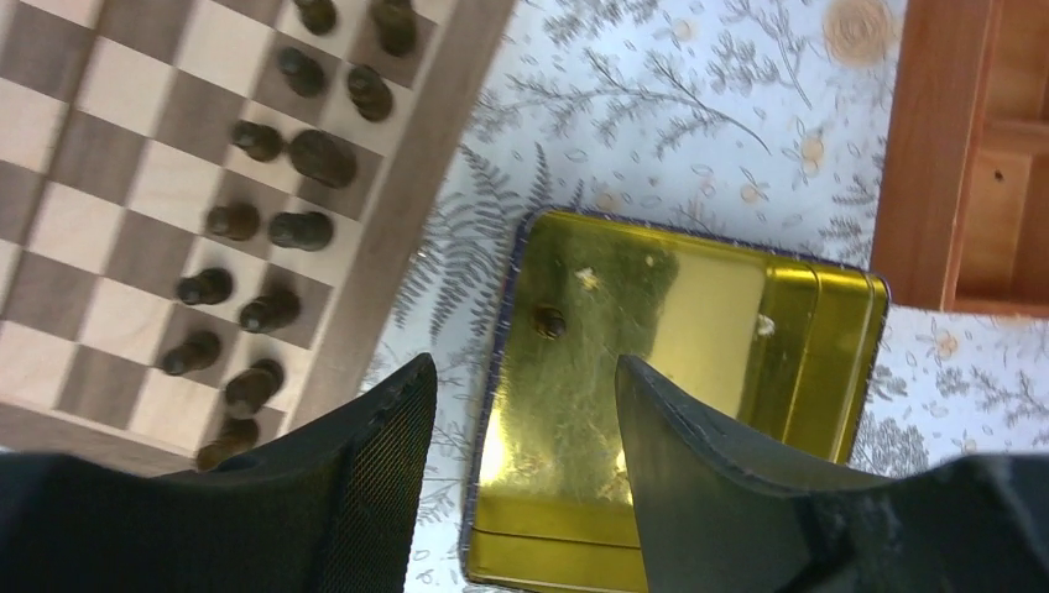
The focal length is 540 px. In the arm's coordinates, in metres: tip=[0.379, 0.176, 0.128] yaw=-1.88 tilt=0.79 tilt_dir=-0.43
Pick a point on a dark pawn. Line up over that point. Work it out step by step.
Dark pawn: pixel (318, 157)
Spot straight below the gripper: (507, 329)
Offset right in the image ≈ -0.066 m
Offset up in the image ≈ 0.065 m
Image right, in the arm's axes = (cos(yaw), sin(yaw)) = (cos(-1.88), sin(-1.88)) = (-0.304, -0.953)
Image up, in the arm's axes = (-sin(yaw), cos(yaw)) = (0.953, -0.304)
Move = offset right × image right + offset up × image up = -0.066 × (-0.304, -0.953) + 0.065 × (0.953, -0.304) = (0.082, 0.043) m
Target = tip + move = (0.379, 0.176) + (0.082, 0.043) = (0.461, 0.219) m
Distance to move = √(0.082² + 0.043²) = 0.093 m
Lined up already (within 0.02 m)? 0.093 ≥ 0.02, so no
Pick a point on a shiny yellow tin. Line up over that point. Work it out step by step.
Shiny yellow tin: pixel (752, 321)
Spot straight below the gripper: (507, 329)
Offset right in the image ≈ 0.135 m
Offset up in the image ≈ -0.005 m
Image right, in the arm's axes = (cos(yaw), sin(yaw)) = (cos(-1.88), sin(-1.88)) = (-0.304, -0.953)
Image up, in the arm's axes = (-sin(yaw), cos(yaw)) = (0.953, -0.304)
Move = offset right × image right + offset up × image up = 0.135 × (-0.304, -0.953) + (-0.005) × (0.953, -0.304) = (-0.046, -0.127) m
Target = tip + move = (0.379, 0.176) + (-0.046, -0.127) = (0.333, 0.049) m
Distance to move = √((-0.046)² + (-0.127)²) = 0.135 m
Lined up already (within 0.02 m)? 0.135 ≥ 0.02, so no
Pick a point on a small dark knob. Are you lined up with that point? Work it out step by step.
Small dark knob: pixel (205, 289)
Spot straight below the gripper: (507, 329)
Offset right in the image ≈ -0.120 m
Offset up in the image ≈ 0.018 m
Image right, in the arm's axes = (cos(yaw), sin(yaw)) = (cos(-1.88), sin(-1.88)) = (-0.304, -0.953)
Image up, in the arm's axes = (-sin(yaw), cos(yaw)) = (0.953, -0.304)
Move = offset right × image right + offset up × image up = -0.120 × (-0.304, -0.953) + 0.018 × (0.953, -0.304) = (0.054, 0.109) m
Target = tip + move = (0.379, 0.176) + (0.054, 0.109) = (0.433, 0.285) m
Distance to move = √(0.054² + 0.109²) = 0.122 m
Lined up (within 0.02 m)? 0.122 ≥ 0.02, so no
